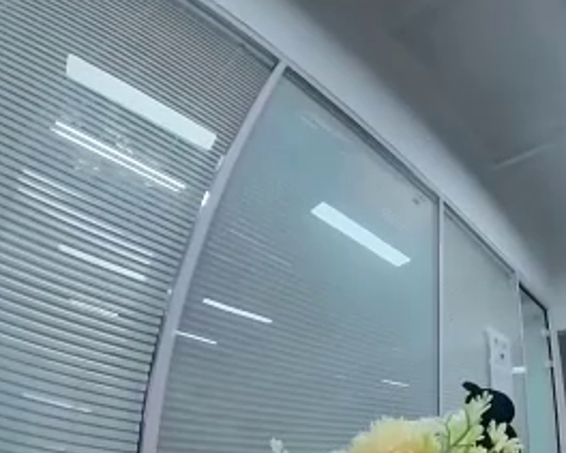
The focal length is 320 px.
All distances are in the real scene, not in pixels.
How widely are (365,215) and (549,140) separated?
92.17 inches

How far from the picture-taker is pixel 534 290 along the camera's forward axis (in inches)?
90.86

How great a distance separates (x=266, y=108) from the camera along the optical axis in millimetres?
1323

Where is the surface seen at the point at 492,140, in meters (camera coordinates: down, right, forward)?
(-0.910, 1.802, 2.617)

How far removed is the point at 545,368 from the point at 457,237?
1.701m

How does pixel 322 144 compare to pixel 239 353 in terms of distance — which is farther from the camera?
pixel 322 144

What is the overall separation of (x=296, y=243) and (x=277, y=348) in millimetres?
362

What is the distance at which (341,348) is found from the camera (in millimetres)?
1051

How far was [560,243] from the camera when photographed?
2.762m

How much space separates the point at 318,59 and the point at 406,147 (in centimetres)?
65.5

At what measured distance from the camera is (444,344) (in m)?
1.317

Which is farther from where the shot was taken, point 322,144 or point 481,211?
point 481,211

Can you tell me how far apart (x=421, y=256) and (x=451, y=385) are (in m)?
0.659

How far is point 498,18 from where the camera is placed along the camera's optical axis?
6.272 ft

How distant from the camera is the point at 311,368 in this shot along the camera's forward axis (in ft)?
3.169

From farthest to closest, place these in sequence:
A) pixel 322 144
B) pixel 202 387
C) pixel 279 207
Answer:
pixel 322 144 → pixel 279 207 → pixel 202 387

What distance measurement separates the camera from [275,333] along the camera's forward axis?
3.161 feet

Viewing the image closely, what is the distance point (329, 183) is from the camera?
1350 mm

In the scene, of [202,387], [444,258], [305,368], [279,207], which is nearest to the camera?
[202,387]

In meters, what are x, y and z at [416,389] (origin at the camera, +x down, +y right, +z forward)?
(0.655, 0.497, 1.121)

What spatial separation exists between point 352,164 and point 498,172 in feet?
6.487

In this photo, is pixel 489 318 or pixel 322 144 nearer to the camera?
pixel 322 144

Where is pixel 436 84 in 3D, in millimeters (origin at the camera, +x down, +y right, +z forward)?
(-1217, 1114, 2459)
